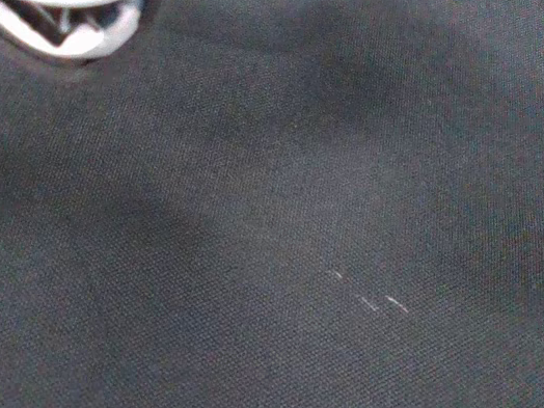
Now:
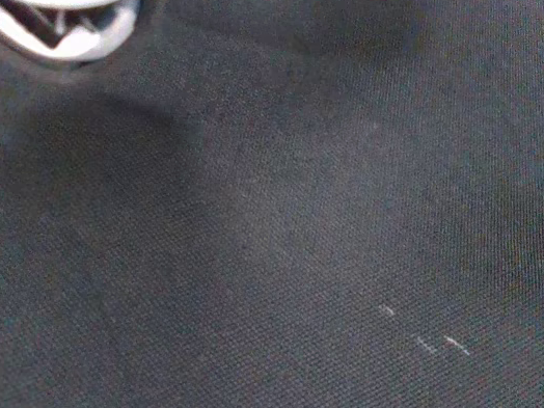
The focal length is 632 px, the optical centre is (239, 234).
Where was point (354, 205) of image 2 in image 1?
[310, 185]
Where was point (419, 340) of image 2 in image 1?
[364, 299]
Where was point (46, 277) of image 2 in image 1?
[39, 246]
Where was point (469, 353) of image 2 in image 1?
[408, 310]
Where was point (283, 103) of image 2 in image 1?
[249, 97]
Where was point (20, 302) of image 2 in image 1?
[17, 267]
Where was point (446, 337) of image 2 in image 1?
[388, 298]
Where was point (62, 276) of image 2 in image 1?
[53, 246]
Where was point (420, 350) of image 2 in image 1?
[363, 307]
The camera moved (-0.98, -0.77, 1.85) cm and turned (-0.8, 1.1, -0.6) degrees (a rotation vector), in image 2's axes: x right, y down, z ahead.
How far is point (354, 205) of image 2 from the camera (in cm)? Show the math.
In image 1: (310, 185)
Lens distortion: small
Without the rotation = (310, 185) rotated by (0.8, -1.1, 0.6) degrees = (298, 177)
Parallax in x = 298 − 354 = -56 px
Pixels from centre = 298 − 239 = 59 px
Depth = (focal length × move right − pixels from centre × move ahead) / parallax = (632 × (-0.98) − 59 × 1.85) / (-56) = (-619.36 − 109.15) / (-56) = -728.51 / (-56) = 13.0 cm
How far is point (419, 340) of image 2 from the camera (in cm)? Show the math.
In image 1: (364, 299)
Lens distortion: small
Without the rotation = (364, 299) rotated by (0.8, -1.1, 0.6) degrees = (351, 291)
Parallax in x = 351 − 419 = -68 px
Pixels from centre = 351 − 239 = 112 px
Depth = (focal length × move right − pixels from centre × move ahead) / parallax = (632 × (-0.98) − 112 × 1.85) / (-68) = (-619.36 − 207.2) / (-68) = -826.56 / (-68) = 12.2 cm
